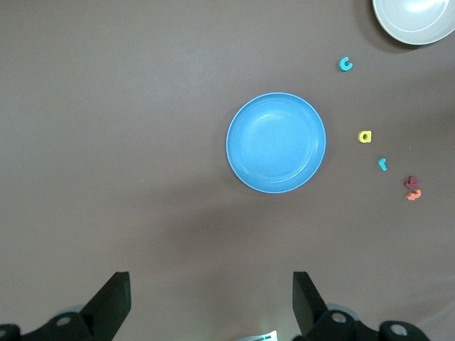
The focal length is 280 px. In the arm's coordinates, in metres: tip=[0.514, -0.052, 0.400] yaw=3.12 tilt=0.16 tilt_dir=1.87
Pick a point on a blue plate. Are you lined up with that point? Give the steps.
Blue plate: pixel (275, 140)
Where the gripper would land: (214, 157)
Error right in the picture: about 0.123 m
Error up in the picture: about 0.033 m
Picture right, in the arm's axes = (cos(yaw), sin(yaw)) = (cos(3.12), sin(3.12)) = (-1.000, 0.022)
Picture up, in the arm's axes = (-sin(yaw), cos(yaw)) = (-0.022, -1.000)
Move = error right * picture right + error up * picture up = 0.123 * (-1.000, 0.022) + 0.033 * (-0.022, -1.000) = (-0.124, -0.030) m
New position = tip + move = (0.514, -0.052) + (-0.124, -0.030) = (0.390, -0.082) m
Distance to move = sqrt((-0.124)^2 + (-0.030)^2) = 0.128 m
Lined up (within 0.02 m)? 0.128 >= 0.02, so no
